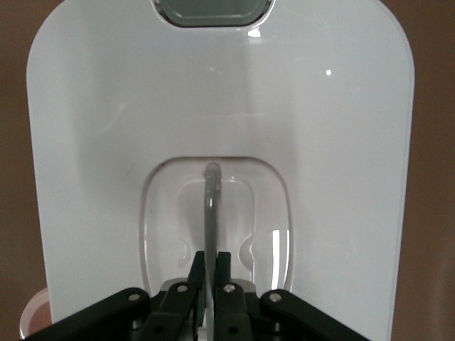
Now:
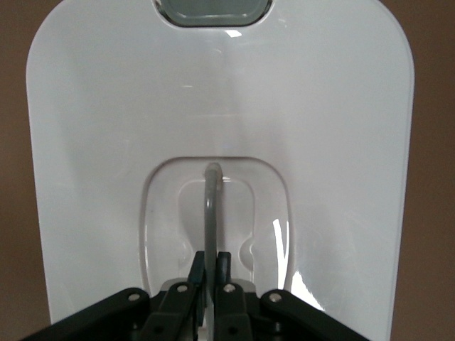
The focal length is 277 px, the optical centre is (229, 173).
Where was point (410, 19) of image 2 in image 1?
out of view
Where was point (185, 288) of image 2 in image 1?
on the gripper
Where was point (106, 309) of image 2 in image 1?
on the gripper
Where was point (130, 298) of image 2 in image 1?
on the gripper
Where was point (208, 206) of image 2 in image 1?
moved
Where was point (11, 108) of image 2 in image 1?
out of view
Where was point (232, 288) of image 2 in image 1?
on the gripper
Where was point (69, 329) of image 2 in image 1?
on the gripper
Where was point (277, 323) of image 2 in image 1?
on the gripper
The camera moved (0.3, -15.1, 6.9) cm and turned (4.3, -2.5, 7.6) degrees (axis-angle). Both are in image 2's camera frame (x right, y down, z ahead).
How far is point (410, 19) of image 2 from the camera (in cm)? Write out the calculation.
Same point in image 1: out of view, so can't triangulate
Estimated depth: about 31.0 cm
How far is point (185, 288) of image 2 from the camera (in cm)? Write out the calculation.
Same point in image 1: it moves with the camera, so can't triangulate
Estimated depth: about 11.8 cm
